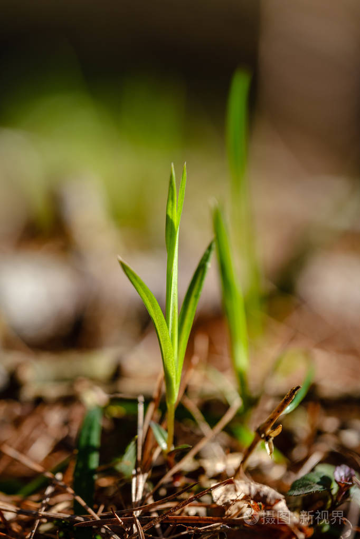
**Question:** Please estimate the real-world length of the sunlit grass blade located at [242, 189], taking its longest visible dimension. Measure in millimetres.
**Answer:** 106

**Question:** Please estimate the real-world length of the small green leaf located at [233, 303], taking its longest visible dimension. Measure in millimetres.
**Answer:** 66

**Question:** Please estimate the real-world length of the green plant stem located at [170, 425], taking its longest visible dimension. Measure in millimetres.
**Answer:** 14

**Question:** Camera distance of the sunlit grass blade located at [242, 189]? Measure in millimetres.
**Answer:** 189

